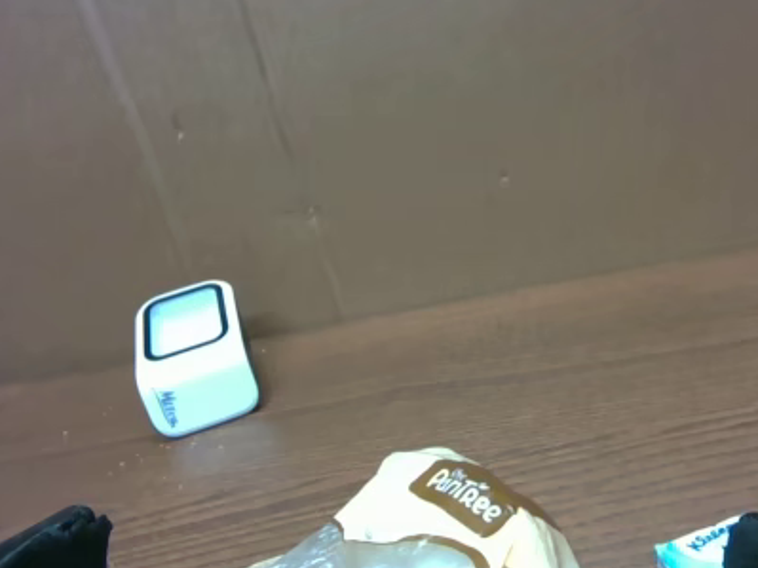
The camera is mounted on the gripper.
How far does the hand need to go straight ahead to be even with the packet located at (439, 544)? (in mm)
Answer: about 156 mm
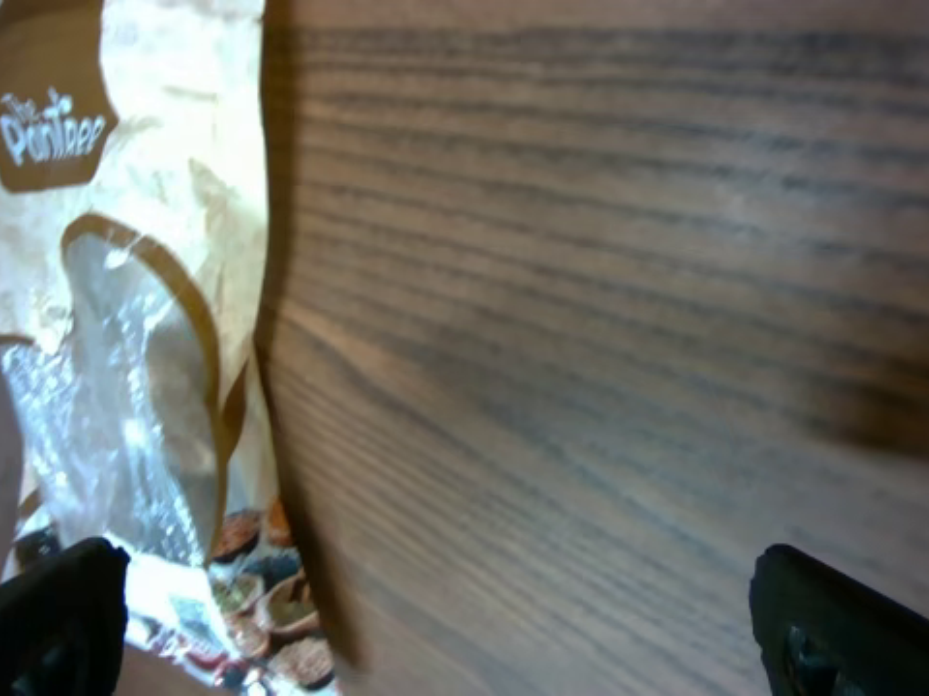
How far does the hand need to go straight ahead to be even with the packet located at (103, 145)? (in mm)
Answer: about 93 mm
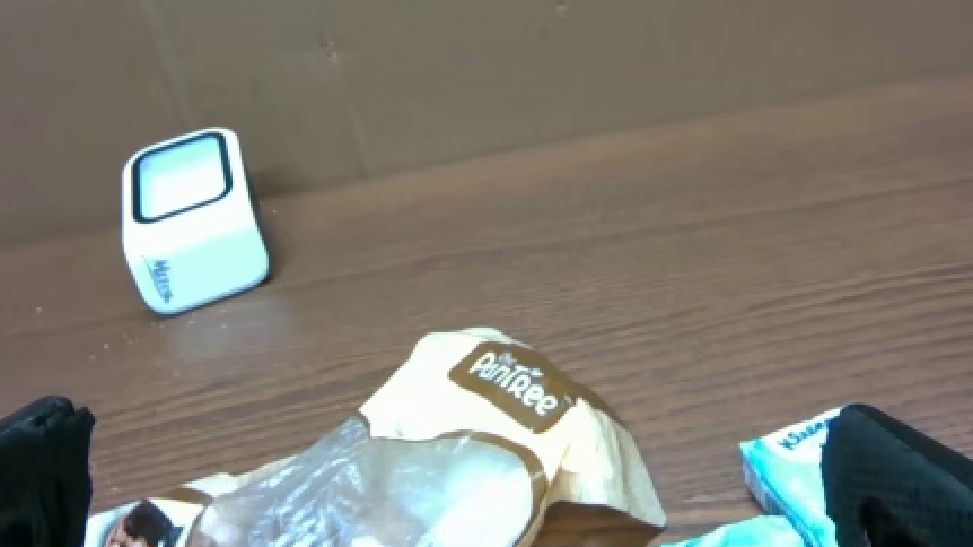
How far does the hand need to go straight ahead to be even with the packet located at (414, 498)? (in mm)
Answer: about 134 mm
